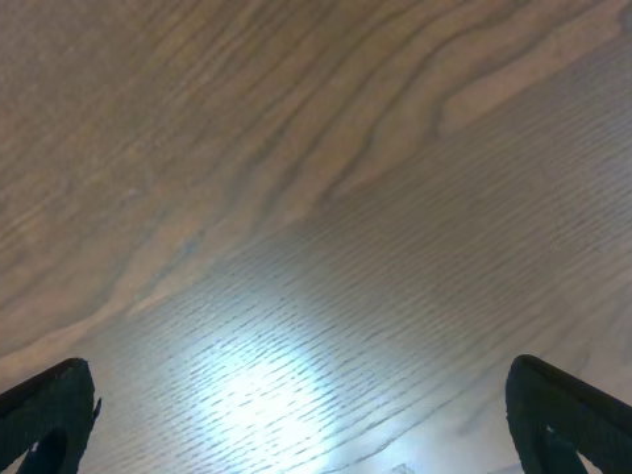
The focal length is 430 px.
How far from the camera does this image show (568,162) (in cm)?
24.4

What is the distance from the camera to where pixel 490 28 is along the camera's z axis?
22.9 centimetres

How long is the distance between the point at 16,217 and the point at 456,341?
285mm

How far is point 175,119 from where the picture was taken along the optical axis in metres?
0.241

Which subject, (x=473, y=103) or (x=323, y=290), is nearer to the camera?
(x=473, y=103)

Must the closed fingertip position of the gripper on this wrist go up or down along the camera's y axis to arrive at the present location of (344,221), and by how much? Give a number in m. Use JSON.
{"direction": "up", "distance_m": 0.043}

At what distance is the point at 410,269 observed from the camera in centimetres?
26.0

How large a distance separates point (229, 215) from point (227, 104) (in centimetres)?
6.4

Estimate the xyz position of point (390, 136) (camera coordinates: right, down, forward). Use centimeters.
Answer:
(4.1, -5.7, 24.2)

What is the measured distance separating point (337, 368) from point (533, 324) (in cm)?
12.3

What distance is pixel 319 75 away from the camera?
0.235 meters

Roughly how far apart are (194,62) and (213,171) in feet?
0.201

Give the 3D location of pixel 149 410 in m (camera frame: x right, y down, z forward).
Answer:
(-0.114, 0.119, 0.286)

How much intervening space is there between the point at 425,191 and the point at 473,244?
43 millimetres

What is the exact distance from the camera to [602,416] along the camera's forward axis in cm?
6.7

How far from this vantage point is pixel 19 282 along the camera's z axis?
266 millimetres

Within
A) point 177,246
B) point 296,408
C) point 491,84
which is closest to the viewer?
point 491,84

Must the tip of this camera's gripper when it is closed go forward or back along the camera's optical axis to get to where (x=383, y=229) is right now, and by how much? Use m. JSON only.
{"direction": "forward", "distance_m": 0.160}

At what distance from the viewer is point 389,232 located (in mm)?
255

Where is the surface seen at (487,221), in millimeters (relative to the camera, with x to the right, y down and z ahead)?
(99, -9, 253)

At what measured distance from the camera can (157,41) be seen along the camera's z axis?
0.759ft

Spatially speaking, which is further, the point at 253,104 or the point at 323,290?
the point at 323,290

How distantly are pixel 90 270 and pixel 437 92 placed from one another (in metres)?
0.234

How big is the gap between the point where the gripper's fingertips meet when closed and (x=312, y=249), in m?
0.165

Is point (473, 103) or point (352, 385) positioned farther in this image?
point (352, 385)

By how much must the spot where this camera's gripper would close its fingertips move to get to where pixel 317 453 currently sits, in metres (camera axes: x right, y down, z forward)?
(0.006, 0.113, 0.196)

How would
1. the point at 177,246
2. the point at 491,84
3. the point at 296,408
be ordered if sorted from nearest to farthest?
the point at 491,84 → the point at 177,246 → the point at 296,408
